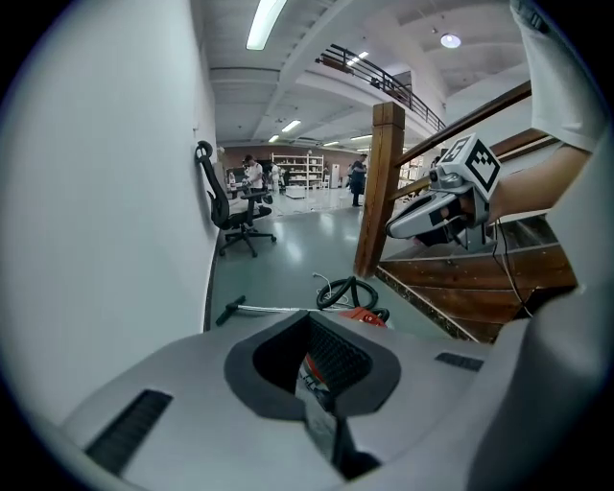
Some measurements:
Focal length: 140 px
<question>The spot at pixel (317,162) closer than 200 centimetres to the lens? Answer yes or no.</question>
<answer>No</answer>
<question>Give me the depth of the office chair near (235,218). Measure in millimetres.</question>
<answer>1259 millimetres</answer>
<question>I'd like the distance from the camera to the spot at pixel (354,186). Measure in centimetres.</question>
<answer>412.8 centimetres</answer>
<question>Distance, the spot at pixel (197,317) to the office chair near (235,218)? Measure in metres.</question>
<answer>0.907 metres</answer>
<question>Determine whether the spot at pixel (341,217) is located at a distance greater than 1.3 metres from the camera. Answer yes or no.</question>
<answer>Yes</answer>
